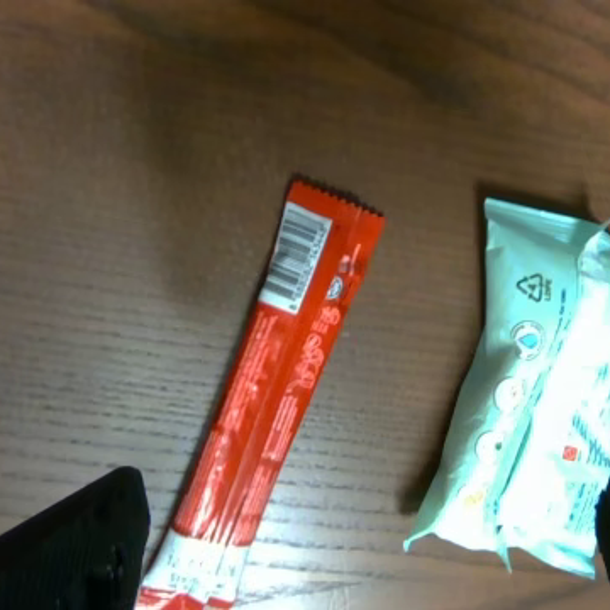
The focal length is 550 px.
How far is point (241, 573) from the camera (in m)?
0.197
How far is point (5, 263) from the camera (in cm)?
16.7
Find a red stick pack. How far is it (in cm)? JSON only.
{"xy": [327, 231], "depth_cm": 17.9}
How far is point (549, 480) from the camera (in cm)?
20.0
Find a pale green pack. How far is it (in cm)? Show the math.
Position in the image: (580, 293)
Edges: (512, 546), (587, 223)
Span in the image = √((587 - 512)² + (546 - 223)²) = 332 px
Actual span ≈ 12.1 cm
Depth = focal length × actual span / span in the image = 550 × 12.1 / 332 = 20.0 cm
